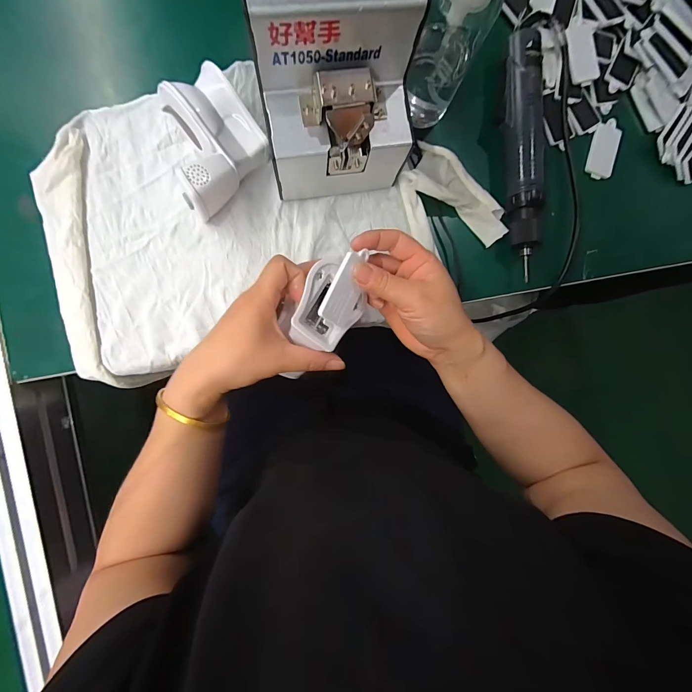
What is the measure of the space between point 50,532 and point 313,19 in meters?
0.51

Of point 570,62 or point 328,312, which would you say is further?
point 570,62

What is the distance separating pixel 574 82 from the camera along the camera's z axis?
0.36m

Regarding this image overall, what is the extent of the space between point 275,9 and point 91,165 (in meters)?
0.24

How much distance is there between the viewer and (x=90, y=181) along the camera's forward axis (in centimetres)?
31.6

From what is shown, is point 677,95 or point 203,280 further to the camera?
point 677,95

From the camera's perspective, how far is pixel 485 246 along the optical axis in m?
0.36

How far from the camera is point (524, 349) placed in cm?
114.6

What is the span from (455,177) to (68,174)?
40.6 cm

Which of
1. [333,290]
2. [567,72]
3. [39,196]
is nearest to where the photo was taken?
[333,290]

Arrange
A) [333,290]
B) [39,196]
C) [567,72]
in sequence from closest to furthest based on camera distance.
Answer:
[333,290] → [39,196] → [567,72]

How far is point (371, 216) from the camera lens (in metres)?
0.35

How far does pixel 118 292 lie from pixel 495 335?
81.4 centimetres

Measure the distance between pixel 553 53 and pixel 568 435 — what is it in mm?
428

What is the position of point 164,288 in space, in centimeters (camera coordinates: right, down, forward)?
(-19.0, -6.0, 32.5)

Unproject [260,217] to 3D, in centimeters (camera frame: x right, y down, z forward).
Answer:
(-9.3, -14.0, 33.8)

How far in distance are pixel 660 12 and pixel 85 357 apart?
0.75 metres

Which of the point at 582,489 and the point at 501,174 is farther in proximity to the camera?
the point at 501,174

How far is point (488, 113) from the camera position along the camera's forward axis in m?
0.36

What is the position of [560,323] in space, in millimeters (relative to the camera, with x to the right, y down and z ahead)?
(730, -77, 1059)

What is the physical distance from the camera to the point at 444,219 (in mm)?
352

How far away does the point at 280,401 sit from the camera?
0.43 m

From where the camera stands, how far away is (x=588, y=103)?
14.82 inches
